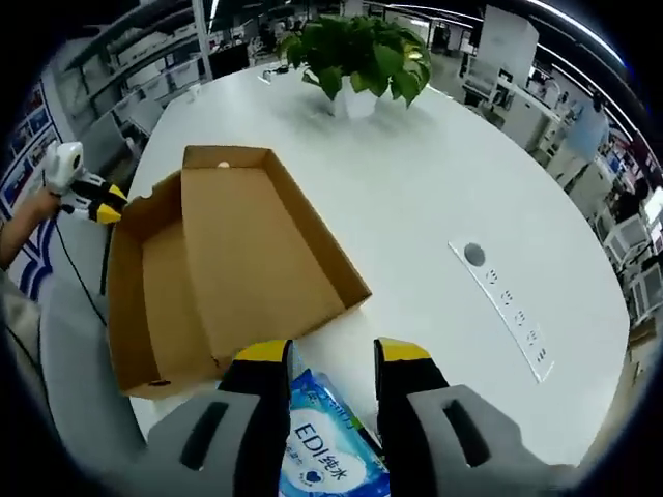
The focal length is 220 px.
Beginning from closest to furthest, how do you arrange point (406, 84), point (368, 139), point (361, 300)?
point (361, 300)
point (406, 84)
point (368, 139)

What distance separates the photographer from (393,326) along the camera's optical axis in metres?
0.238

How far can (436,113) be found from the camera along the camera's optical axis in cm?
54.4

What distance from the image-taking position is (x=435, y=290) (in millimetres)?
259

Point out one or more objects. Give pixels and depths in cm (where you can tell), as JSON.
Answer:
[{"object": "pack", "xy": [332, 450]}, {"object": "plant", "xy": [357, 53]}, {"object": "box", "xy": [207, 279], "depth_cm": 18.5}, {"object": "socket strip", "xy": [508, 305], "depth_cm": 23.6}]

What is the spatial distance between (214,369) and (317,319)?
113 mm

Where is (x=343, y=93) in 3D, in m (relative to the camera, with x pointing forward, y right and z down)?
(0.424, 0.025, -0.356)

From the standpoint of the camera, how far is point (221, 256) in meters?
0.211

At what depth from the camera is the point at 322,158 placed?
400 millimetres

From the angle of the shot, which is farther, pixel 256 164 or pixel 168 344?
pixel 256 164

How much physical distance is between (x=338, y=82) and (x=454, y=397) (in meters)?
0.459

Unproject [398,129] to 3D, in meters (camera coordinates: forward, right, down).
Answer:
(0.467, 0.161, -0.283)

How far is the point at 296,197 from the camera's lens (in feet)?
0.956

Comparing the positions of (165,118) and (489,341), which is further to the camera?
(165,118)

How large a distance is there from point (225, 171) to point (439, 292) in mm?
369

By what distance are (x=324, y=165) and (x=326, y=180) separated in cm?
4.5

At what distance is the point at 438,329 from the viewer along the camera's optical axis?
231 mm

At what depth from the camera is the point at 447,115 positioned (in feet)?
1.788
